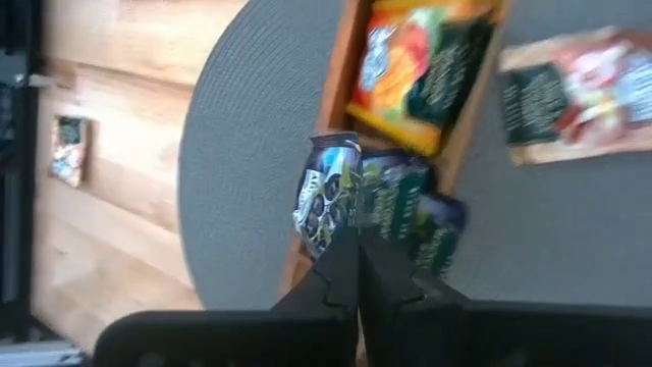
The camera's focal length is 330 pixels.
Not the pixel distance, the real one: how far is pixel (423, 61) from pixel (318, 77)? Report lengths in centimetres. Answer in a sentence.
Answer:
The distance is about 10.2 centimeters.
distance from camera to pixel (192, 143)? Report lengths in centimetres. Tell me briefly.
Answer:
About 29.1 centimeters from the camera.
What's the distance between pixel (261, 284) and pixel (361, 240)? Report lengths in centimetres. Tell me briefly.
Answer:
Roughly 20.3 centimeters in a straight line.
Which is the far one, pixel (361, 240) or pixel (318, 77)? Tell me briefly.
Answer:
Farther: pixel (318, 77)
More than 10 centimeters between the camera and pixel (261, 284)? Yes or no?
Answer:
Yes.
Find the distance between pixel (387, 58) and the camera. Report lengths in centimetres. Tell me briefly.
Answer:
Estimated at 16.4 centimeters.
